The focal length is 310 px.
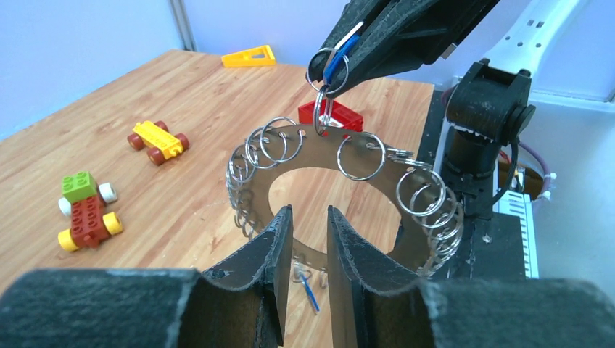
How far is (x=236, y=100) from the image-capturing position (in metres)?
0.636

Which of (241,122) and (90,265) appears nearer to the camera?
(90,265)

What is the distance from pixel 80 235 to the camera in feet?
1.181

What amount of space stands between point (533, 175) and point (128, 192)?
23.10 inches

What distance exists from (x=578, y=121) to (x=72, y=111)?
95.7cm

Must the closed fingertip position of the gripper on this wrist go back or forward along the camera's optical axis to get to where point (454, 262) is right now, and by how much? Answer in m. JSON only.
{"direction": "forward", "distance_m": 0.202}

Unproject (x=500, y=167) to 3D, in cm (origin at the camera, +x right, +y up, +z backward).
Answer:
(27.9, 1.3, -46.5)

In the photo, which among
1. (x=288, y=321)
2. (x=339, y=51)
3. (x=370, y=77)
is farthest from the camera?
(x=288, y=321)

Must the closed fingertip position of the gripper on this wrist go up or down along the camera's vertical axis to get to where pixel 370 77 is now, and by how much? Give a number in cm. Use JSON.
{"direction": "up", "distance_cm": 6.7}

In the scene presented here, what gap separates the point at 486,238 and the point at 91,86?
2.674 feet

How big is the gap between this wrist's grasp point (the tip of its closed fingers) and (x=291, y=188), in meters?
0.299

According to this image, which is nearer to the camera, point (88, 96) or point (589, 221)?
point (589, 221)

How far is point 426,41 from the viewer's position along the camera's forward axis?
0.535 ft

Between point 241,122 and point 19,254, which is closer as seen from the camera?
point 19,254

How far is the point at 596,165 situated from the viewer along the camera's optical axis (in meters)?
0.460

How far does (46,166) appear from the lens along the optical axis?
0.500m

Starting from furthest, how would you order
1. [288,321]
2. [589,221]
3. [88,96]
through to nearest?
[88,96], [589,221], [288,321]

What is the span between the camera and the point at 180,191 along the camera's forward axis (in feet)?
1.466

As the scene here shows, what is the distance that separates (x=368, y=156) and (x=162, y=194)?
383 mm

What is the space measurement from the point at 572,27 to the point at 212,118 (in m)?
0.665

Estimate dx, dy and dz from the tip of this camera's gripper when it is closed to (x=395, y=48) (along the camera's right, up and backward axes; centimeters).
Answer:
(4.3, 8.3, -0.9)

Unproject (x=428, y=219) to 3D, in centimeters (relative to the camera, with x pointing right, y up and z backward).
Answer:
(5.9, -2.2, -16.0)

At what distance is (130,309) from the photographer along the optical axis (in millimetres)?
32

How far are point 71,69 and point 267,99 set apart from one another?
417mm

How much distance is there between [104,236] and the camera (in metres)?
0.378

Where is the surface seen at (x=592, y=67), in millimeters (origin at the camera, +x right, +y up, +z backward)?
(516, 201, -572)

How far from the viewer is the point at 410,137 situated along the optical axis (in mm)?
525
